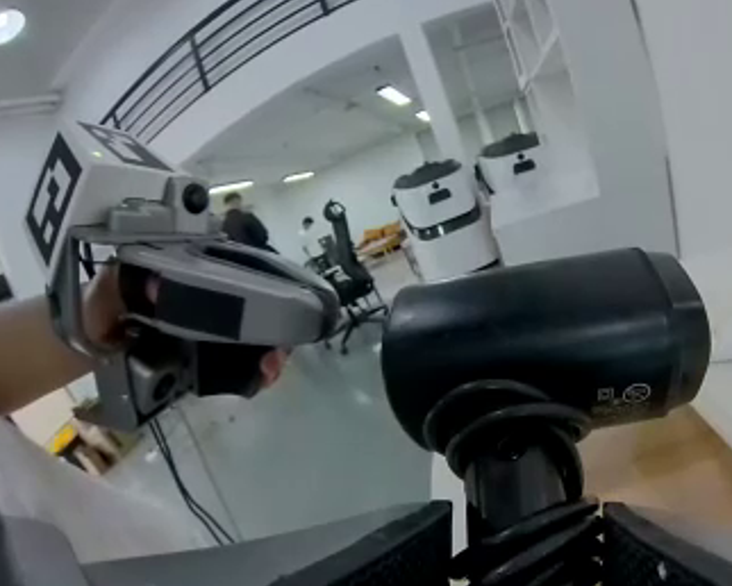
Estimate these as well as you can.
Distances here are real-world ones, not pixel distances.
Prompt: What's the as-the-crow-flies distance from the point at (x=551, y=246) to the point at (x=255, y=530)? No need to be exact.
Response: 179 centimetres

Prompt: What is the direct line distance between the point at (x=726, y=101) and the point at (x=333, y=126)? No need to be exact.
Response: 461 centimetres

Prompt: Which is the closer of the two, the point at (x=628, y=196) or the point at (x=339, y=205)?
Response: The point at (x=628, y=196)

